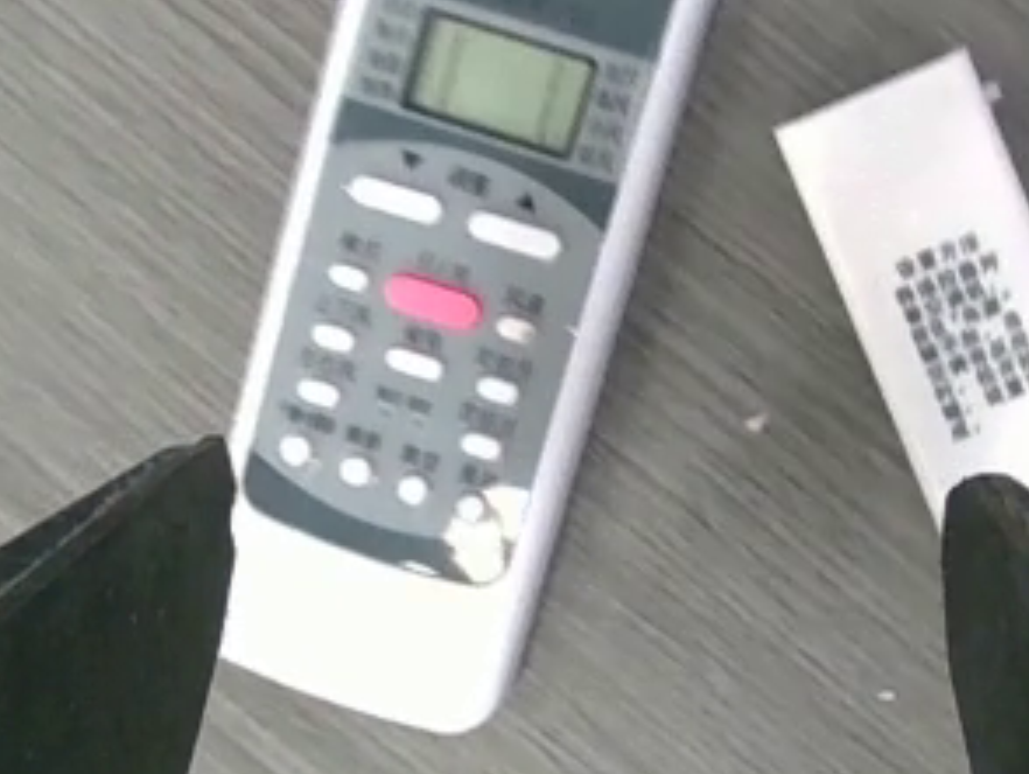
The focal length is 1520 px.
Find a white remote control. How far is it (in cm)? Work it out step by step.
Location: (523, 8)
Edges: (282, 244), (611, 339)
Span in the image = sqrt((611 - 282)^2 + (339 - 244)^2) = 342 px
Real span: about 5.3 cm
Distance from the camera = focal length * real span / span in the image = 1520 * 5.3 / 342 = 23.6 cm
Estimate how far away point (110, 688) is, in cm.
11.5
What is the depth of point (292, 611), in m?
0.242
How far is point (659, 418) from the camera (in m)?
0.246
